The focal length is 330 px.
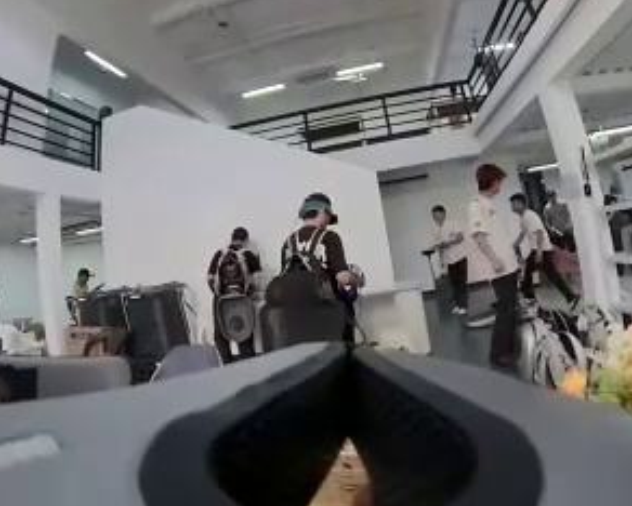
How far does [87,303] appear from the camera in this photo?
3.62m

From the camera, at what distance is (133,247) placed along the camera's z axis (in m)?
4.21

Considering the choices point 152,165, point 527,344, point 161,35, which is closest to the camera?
point 527,344

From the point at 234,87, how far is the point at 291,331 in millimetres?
7625

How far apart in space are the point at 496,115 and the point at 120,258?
5431mm

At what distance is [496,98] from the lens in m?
3.28

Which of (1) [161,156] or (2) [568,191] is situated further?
(1) [161,156]

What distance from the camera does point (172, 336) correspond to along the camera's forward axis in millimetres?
3527

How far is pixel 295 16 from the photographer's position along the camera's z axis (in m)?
5.52

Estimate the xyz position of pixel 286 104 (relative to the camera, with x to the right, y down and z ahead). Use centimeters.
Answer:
(-81.2, -381.5, 789.8)

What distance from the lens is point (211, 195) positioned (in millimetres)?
3875

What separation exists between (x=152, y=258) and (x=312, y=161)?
2.44 meters

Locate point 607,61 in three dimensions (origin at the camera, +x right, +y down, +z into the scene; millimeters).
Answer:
(3098, -1901, 2295)

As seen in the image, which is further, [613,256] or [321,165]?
[321,165]

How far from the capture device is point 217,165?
383.6 centimetres

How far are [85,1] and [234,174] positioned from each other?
4.23 meters

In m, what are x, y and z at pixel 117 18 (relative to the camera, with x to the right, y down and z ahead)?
(-3.748, -4.057, 4.538)

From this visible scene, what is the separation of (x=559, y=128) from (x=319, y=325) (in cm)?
267.0

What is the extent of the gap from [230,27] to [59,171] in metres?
4.36

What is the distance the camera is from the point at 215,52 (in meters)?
6.28

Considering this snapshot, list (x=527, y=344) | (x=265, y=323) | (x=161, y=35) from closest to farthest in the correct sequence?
(x=265, y=323) < (x=527, y=344) < (x=161, y=35)

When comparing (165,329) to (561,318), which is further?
(165,329)

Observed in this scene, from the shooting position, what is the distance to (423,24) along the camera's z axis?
587.4cm
